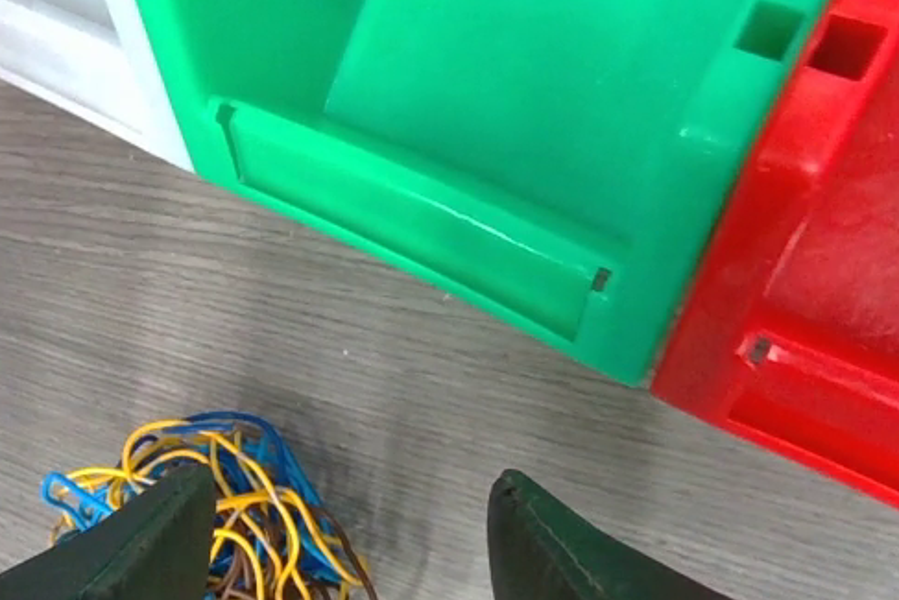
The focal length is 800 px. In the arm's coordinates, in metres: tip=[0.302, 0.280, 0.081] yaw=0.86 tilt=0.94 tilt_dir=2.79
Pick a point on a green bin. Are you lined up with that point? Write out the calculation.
Green bin: pixel (482, 100)
Where the gripper would land if it went straight down: (463, 453)
Error right in the image ≈ 0.009 m
Error up in the image ≈ 0.089 m
Image right, in the arm's axes = (cos(yaw), sin(yaw)) = (cos(0.86), sin(0.86)) = (0.652, 0.758)
Image up, in the arm's axes = (-sin(yaw), cos(yaw)) = (-0.758, 0.652)
Move = error right × image right + error up × image up = 0.009 × (0.652, 0.758) + 0.089 × (-0.758, 0.652) = (-0.062, 0.065) m
New position = tip + move = (0.302, 0.280) + (-0.062, 0.065) = (0.240, 0.345) m
Length of the move = √((-0.062)² + 0.065²) = 0.090 m
Lined up (within 0.02 m)? 0.090 ≥ 0.02, so no
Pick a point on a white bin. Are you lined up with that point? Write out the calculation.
White bin: pixel (15, 0)
Where the gripper would land if it went straight down: (463, 453)
Error right in the image ≈ -0.102 m
Error up in the image ≈ 0.118 m
Image right, in the arm's axes = (cos(yaw), sin(yaw)) = (cos(0.86), sin(0.86)) = (0.652, 0.758)
Image up, in the arm's axes = (-sin(yaw), cos(yaw)) = (-0.758, 0.652)
Move = error right × image right + error up × image up = -0.102 × (0.652, 0.758) + 0.118 × (-0.758, 0.652) = (-0.156, 0.000) m
New position = tip + move = (0.302, 0.280) + (-0.156, 0.000) = (0.146, 0.280) m
Length of the move = √((-0.156)² + 0.000²) = 0.156 m
Lined up (within 0.02 m)? 0.156 ≥ 0.02, so no
